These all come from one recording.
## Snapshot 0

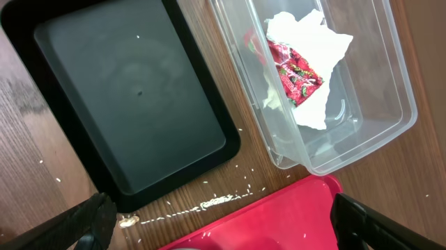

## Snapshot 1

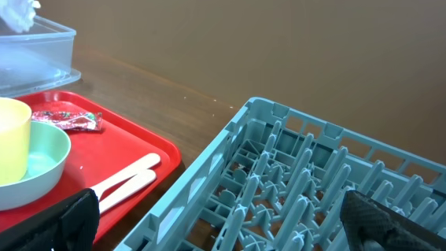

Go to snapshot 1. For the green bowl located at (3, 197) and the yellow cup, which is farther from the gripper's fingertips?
yellow cup
